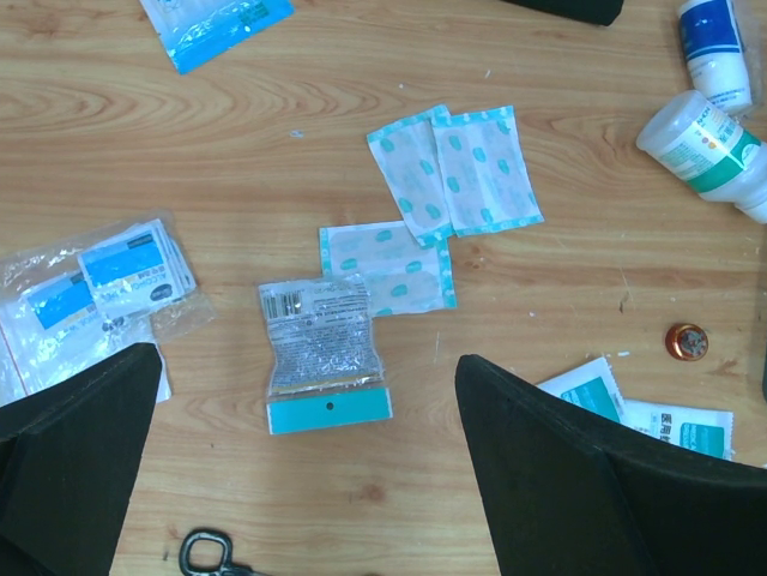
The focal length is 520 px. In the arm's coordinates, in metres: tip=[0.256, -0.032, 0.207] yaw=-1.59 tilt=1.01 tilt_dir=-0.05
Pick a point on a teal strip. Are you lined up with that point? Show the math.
Teal strip: pixel (356, 407)
Where the gripper would land, going straight down: (294, 361)
Gap right in the image: about 0.042 m
Gap up in the image: about -0.028 m
Image right, in the arm's axes = (cos(yaw), sin(yaw)) = (cos(-1.59), sin(-1.59)) = (-0.019, -1.000)
Image up, in the arm's axes = (-sin(yaw), cos(yaw)) = (1.000, -0.019)
Move = gap right * image right + gap up * image up = 0.042 * (-0.019, -1.000) + (-0.028) * (1.000, -0.019) = (-0.029, -0.041) m
Goal = tip + move = (0.256, -0.032) + (-0.029, -0.041) = (0.227, -0.073) m
Length of the move = sqrt((-0.029)^2 + (-0.041)^2) = 0.050 m
Lined up (within 0.02 m)? 0.050 >= 0.02, so no
